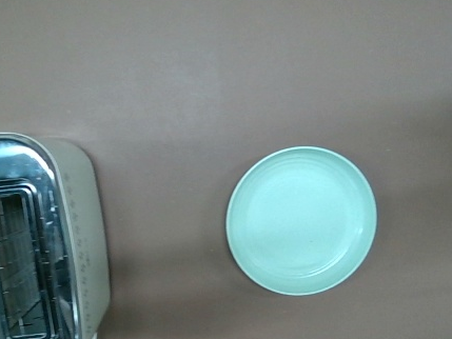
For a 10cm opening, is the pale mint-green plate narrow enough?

No

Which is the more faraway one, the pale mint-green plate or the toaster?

pale mint-green plate

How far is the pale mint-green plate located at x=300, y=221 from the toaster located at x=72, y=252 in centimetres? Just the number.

31.5

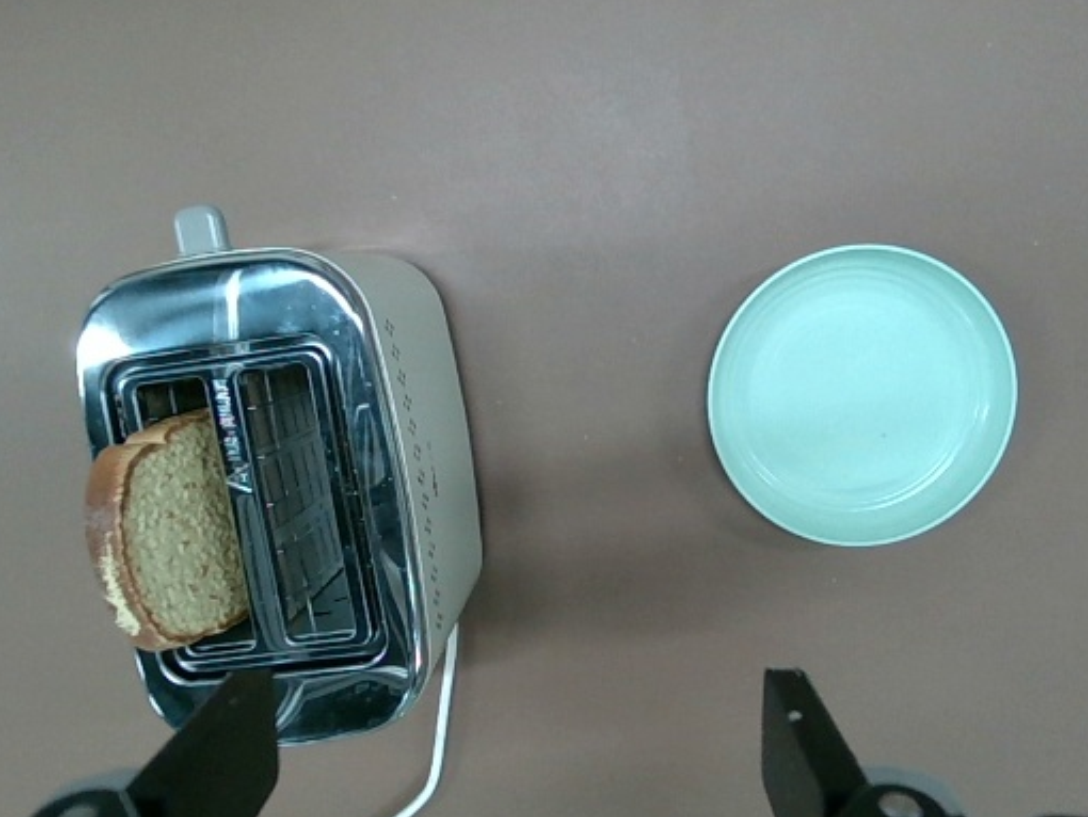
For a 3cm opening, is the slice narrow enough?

No

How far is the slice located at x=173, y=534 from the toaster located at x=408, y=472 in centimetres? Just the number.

11.2

